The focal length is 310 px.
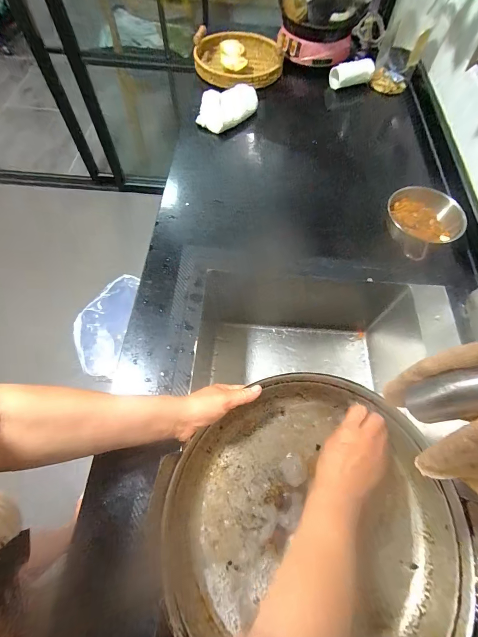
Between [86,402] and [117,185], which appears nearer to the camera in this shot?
[86,402]

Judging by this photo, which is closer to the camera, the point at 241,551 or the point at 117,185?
the point at 241,551

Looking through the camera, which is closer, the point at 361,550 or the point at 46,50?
the point at 361,550

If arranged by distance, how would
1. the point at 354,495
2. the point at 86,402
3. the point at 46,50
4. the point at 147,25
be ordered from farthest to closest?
the point at 147,25 → the point at 46,50 → the point at 354,495 → the point at 86,402

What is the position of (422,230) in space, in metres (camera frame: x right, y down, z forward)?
(0.324, -0.154, 0.533)

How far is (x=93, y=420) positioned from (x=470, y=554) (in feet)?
1.473

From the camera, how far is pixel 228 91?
0.699 meters

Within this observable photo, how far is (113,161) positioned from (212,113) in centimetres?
104.4

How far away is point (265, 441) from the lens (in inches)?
17.38

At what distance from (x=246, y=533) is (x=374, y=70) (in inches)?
39.76

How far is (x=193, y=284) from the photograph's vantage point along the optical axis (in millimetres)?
516

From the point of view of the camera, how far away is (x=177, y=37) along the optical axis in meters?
1.578

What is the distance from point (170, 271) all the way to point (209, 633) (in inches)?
18.60

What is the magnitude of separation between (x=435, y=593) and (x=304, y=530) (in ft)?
0.617

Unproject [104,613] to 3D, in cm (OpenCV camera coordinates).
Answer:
(-13.7, 30.1, 31.9)

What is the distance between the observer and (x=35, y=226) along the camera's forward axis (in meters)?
1.794

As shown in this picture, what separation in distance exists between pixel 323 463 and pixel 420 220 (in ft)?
1.446

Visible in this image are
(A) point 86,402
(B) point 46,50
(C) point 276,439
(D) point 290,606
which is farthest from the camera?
(B) point 46,50

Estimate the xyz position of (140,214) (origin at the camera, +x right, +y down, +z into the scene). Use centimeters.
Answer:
(-55.0, -58.5, 173.7)

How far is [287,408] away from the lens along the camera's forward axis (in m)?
0.455

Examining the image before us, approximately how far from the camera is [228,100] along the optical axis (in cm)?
70.8

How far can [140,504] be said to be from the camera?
14.64 inches

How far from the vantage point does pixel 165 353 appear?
0.462 meters
